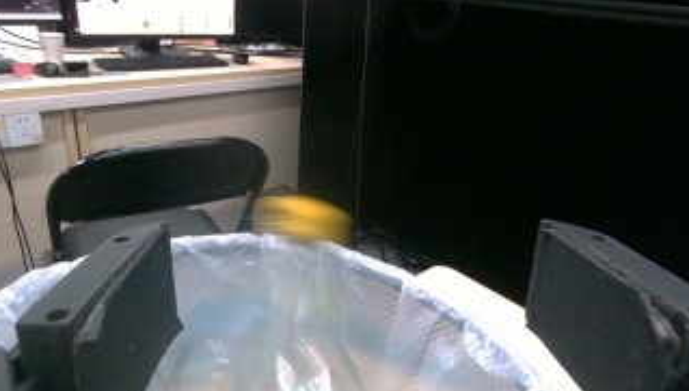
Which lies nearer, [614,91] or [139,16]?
[614,91]

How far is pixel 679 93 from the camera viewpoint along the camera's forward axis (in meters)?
1.122

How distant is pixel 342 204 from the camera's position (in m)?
1.719

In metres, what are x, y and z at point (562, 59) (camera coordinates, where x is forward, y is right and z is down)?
(1.272, 0.559, -0.350)

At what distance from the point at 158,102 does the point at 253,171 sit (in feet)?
1.923

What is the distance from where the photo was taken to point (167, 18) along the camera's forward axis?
157.7 cm

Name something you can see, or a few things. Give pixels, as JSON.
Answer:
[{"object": "yellow cap", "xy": [303, 219]}]

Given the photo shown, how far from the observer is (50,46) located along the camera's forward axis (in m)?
1.286

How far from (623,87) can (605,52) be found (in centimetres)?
9.4

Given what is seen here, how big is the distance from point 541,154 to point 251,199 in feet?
2.691

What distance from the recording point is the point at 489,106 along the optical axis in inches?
56.17

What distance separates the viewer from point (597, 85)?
1.231 metres

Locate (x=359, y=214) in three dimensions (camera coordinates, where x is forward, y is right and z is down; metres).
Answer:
(1.792, 0.053, 0.075)

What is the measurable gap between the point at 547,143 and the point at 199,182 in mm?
949

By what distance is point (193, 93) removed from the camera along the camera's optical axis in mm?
1458

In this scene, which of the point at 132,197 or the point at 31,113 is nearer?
the point at 132,197

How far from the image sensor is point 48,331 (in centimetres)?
5.9
